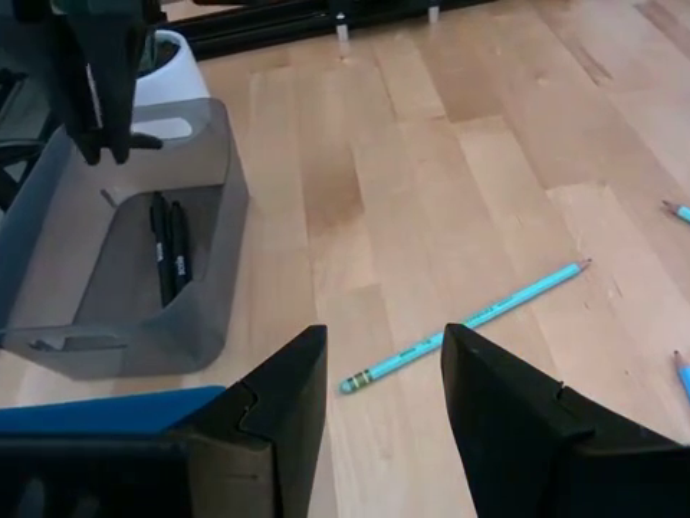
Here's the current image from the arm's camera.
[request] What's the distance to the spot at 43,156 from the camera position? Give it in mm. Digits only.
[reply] 337
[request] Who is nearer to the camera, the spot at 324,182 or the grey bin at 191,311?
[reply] grey bin at 191,311
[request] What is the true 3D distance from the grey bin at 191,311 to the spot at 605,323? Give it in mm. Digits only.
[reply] 252
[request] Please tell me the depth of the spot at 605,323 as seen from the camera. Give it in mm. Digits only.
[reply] 291
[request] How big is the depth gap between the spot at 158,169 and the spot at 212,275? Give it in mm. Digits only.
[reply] 113
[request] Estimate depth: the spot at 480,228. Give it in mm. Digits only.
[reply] 349
